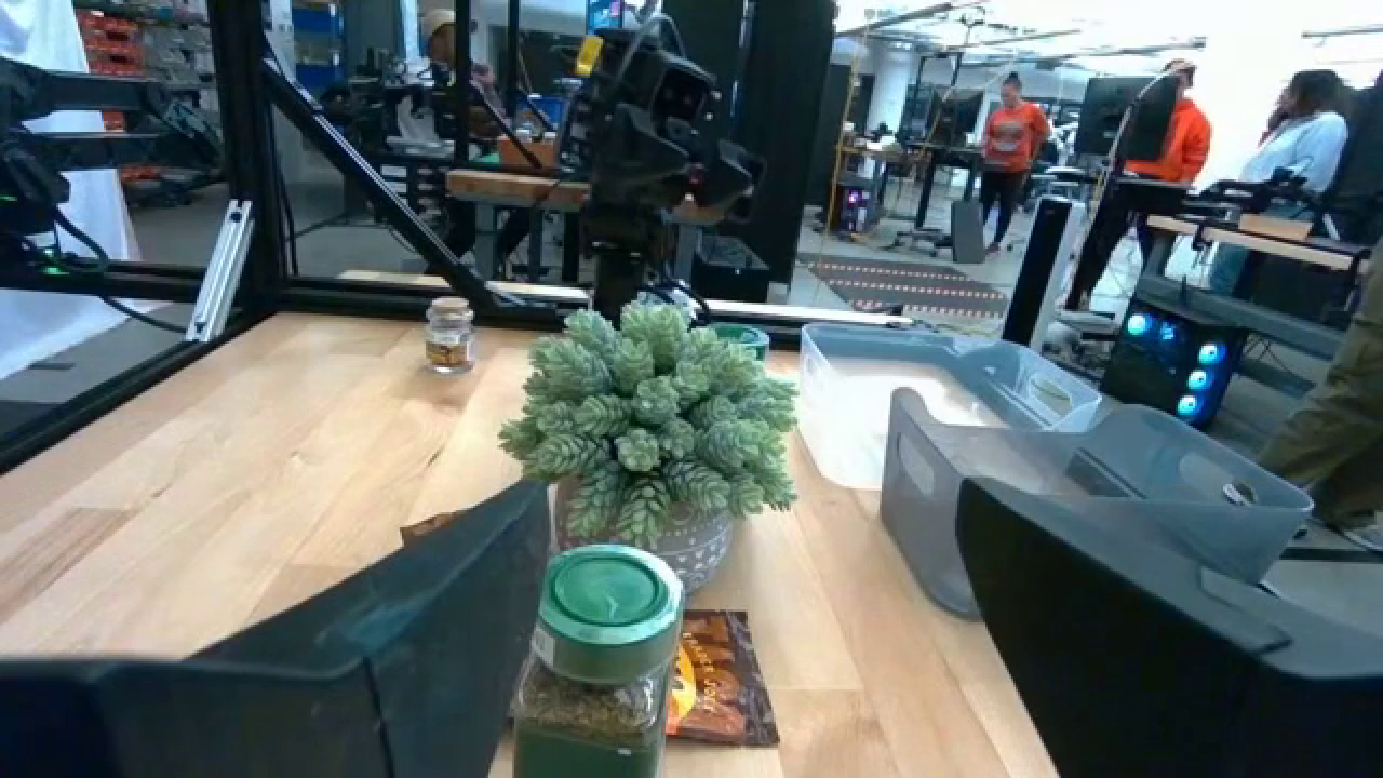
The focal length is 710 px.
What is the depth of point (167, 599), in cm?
32.7
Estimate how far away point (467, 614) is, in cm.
7.5
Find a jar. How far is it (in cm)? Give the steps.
Location: (448, 312)
Opposite edges: (450, 297), (450, 372)
Span in the image = 372 - 297 = 75 px
Actual span ≈ 6.8 cm
Depth = focal length * actual span / span in the image = 710 * 6.8 / 75 = 64.4 cm
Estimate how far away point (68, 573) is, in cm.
33.7
